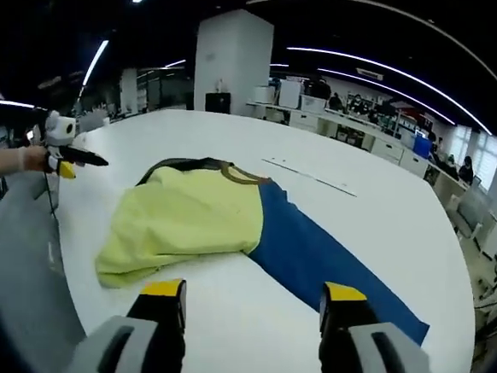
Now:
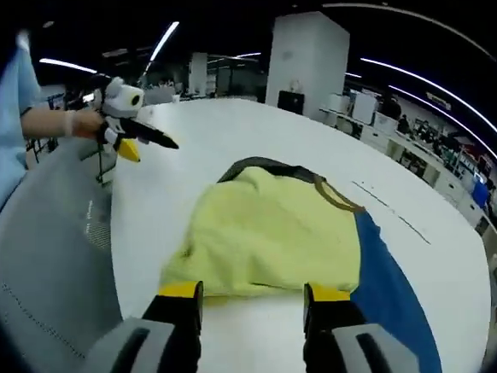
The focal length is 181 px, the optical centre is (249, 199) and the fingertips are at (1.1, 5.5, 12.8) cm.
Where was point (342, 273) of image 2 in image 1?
[241, 235]
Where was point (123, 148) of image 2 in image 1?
[62, 170]
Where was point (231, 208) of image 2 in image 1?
[143, 204]
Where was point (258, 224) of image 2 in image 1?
[163, 211]
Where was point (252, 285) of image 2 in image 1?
[156, 256]
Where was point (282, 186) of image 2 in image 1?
[187, 177]
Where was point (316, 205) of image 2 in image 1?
[219, 186]
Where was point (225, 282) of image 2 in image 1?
[135, 256]
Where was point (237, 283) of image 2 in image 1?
[143, 256]
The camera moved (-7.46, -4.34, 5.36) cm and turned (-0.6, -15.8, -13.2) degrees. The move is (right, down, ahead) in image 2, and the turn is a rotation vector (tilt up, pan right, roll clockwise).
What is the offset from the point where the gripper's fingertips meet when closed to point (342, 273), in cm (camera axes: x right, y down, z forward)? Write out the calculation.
In image 1: (241, 235)
Lens distortion: too large to triangulate
Depth ≈ 19.7 cm
Right of the camera ≈ 11.9 cm
Down from the camera ≈ 9.6 cm
From the fingertips = (right, down, depth) - fingertips = (11.9, 9.6, 19.7) - (1.1, 5.5, 12.8) = (10.8, 4.1, 6.9) cm
Between the fingers? no
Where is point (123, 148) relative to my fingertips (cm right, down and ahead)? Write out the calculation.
In image 1: (62, 170)
Lens distortion: too large to triangulate
Depth ≈ 22.1 cm
Right of the camera ≈ -19.5 cm
Down from the camera ≈ -7.9 cm
From the fingertips = (right, down, depth) - fingertips = (-19.5, -7.9, 22.1) - (1.1, 5.5, 12.8) = (-20.6, -13.4, 9.3) cm
Between the fingers? no
